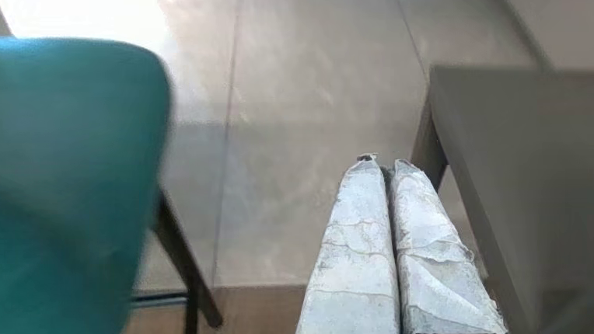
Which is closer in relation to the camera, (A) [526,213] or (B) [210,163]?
(A) [526,213]

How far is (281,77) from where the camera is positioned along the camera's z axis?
156.8 cm

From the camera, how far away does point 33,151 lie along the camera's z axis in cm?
41.3

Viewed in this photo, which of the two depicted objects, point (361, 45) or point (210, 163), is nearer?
point (210, 163)

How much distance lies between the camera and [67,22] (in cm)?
176.4

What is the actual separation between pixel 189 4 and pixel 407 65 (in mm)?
820

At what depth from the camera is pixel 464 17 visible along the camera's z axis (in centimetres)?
187.0

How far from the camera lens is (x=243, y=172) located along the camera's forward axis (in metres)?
1.27

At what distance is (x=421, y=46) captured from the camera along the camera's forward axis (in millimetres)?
1723

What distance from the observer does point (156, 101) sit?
515 millimetres

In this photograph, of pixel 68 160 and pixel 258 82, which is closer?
pixel 68 160

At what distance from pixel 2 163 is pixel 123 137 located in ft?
0.30

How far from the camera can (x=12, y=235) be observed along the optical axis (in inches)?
8.77

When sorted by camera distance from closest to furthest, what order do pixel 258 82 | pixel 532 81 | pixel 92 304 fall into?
pixel 92 304 < pixel 532 81 < pixel 258 82

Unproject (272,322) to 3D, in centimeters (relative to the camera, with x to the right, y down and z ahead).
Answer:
(-4.7, 30.6, 97.6)

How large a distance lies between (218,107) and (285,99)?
0.635 ft

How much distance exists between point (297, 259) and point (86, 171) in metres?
0.73

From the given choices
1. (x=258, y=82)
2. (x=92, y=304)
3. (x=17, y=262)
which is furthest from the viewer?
(x=258, y=82)

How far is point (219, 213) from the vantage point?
3.862 ft

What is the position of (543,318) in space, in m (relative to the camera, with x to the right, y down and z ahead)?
(0.182, 0.112, 0.352)

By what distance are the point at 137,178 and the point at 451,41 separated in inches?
60.60

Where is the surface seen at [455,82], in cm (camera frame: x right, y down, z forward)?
(18.4, -9.7, 57.8)

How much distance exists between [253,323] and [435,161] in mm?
520
